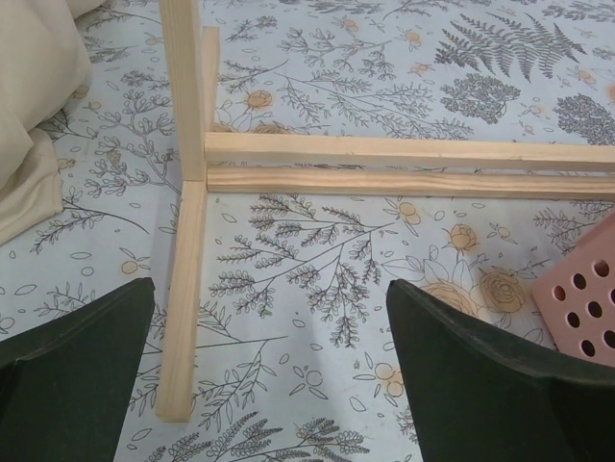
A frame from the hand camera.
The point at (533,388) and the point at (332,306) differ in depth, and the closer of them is the point at (533,388).
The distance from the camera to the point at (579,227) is 29 centimetres.
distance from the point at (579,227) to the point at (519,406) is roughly 26 centimetres
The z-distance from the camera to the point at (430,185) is 26 centimetres.
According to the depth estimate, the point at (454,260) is 26 centimetres from the camera.
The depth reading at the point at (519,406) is 7 centimetres.
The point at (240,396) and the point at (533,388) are 15 centimetres apart.
